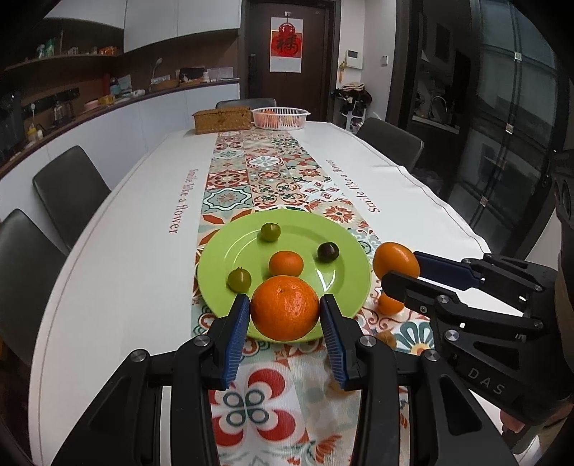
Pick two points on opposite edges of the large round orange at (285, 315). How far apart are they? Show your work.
Physical size ≈ 3.8 cm
Opposite edges: (285, 275), (285, 341)
Size in the image = 341 - 275 = 66 px
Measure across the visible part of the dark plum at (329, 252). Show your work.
Physical size ≈ 2.9 cm
Opposite edges: (317, 252), (339, 252)
Size in the image = 339 - 317 = 22 px
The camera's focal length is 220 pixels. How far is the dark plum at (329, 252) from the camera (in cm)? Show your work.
Distance from the camera = focal length × physical size / size in the image = 220 × 2.9 / 22 = 29.0 cm
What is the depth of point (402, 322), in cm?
23.2
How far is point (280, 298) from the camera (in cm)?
11.5
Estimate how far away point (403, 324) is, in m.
0.229
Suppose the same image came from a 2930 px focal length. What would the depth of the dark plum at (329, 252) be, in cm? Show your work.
Distance from the camera = focal length × physical size / size in the image = 2930 × 2.9 / 22 = 386.2 cm
